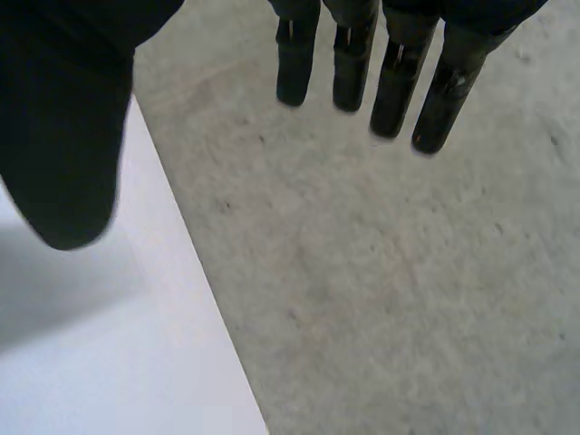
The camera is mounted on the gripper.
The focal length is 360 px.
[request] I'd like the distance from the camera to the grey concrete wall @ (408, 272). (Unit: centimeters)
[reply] 54.3cm
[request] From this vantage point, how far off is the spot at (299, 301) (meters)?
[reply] 0.564m
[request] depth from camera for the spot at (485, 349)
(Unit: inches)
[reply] 20.8in
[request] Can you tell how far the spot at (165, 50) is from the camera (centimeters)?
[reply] 58.8cm
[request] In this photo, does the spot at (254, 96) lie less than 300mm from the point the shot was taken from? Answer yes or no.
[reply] No
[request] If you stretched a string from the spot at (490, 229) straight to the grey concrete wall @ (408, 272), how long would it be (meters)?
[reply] 0.136m
